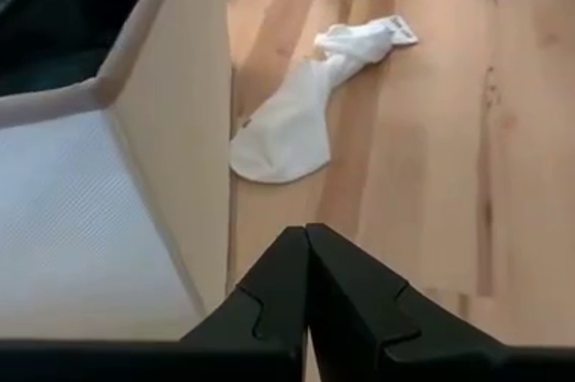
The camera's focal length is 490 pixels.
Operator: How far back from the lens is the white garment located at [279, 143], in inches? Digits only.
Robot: 16.4
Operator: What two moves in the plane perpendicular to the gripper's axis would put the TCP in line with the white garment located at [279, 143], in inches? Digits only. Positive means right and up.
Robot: 0.4, -2.9
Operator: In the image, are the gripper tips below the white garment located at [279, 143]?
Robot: yes
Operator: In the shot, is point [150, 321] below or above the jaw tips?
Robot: below
